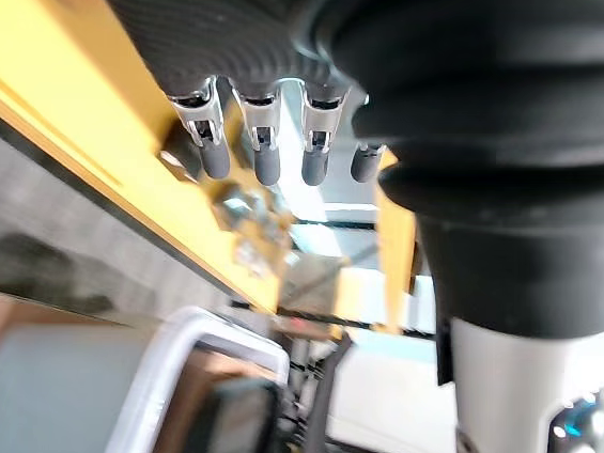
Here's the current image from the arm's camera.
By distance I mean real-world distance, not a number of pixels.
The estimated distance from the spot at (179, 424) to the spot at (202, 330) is 93 mm.
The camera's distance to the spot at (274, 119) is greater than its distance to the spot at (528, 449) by 79 mm.
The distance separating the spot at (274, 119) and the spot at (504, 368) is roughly 124 mm.
